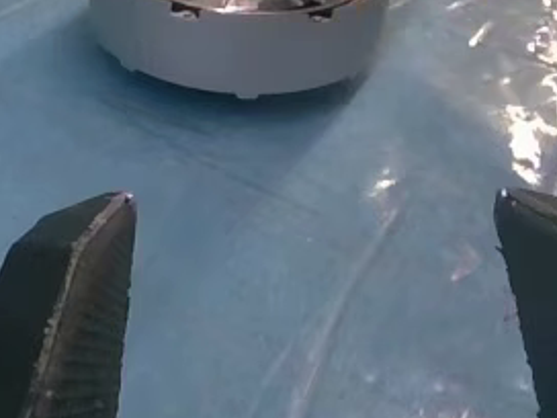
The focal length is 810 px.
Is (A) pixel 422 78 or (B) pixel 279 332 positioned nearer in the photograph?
(B) pixel 279 332

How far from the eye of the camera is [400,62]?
25.6 centimetres

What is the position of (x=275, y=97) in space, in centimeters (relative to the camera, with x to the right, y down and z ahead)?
(-0.1, -3.3, 23.3)

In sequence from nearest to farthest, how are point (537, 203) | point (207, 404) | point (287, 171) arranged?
point (537, 203) → point (207, 404) → point (287, 171)

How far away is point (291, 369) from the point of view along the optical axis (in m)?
0.162

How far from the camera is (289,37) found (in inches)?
8.31

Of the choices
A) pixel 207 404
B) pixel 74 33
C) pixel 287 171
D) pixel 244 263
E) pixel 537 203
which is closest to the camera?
pixel 537 203

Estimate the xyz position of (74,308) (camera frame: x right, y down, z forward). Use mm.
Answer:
(-19, 9, 76)

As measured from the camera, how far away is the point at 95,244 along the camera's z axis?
8.7 cm

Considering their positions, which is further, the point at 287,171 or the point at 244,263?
the point at 287,171

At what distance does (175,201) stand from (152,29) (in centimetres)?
4.9

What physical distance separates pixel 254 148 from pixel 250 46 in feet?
0.089

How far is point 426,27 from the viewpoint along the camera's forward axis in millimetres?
276

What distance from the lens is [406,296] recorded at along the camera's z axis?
18.0 centimetres

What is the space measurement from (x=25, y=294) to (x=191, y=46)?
14.3 centimetres

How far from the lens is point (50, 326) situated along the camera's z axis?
72 millimetres

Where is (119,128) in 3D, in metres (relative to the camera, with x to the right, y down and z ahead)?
(-0.043, -0.022, 0.214)

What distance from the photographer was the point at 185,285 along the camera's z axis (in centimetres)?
17.5

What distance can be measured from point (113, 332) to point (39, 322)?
24mm

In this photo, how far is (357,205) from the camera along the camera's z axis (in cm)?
20.1

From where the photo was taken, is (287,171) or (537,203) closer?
(537,203)

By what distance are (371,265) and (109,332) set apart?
10.1cm

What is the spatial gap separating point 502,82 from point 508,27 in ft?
0.128
